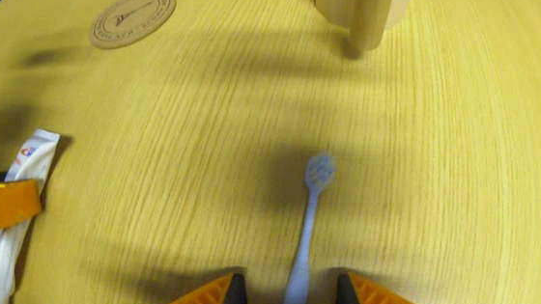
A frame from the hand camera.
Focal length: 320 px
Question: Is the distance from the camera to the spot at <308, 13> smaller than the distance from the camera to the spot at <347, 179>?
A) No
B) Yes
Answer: A

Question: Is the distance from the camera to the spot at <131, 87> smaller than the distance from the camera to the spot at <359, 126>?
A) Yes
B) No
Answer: B

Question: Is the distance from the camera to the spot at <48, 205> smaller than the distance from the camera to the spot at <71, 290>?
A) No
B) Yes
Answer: A

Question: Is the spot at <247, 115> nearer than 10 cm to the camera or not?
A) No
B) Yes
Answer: A

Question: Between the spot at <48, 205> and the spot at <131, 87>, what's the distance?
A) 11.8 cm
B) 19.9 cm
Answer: A

